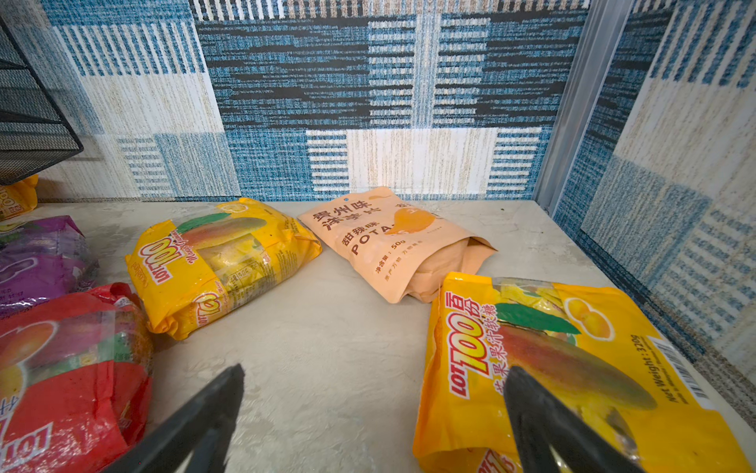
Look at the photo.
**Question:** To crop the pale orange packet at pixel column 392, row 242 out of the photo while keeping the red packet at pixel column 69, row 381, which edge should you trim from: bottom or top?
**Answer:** top

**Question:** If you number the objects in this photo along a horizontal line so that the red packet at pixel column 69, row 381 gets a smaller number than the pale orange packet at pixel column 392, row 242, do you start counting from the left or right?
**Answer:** left

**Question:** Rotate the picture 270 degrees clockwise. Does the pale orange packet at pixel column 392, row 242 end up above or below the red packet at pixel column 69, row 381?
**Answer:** above

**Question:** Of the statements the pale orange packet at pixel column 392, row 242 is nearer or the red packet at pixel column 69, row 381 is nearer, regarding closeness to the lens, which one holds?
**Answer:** the red packet is nearer

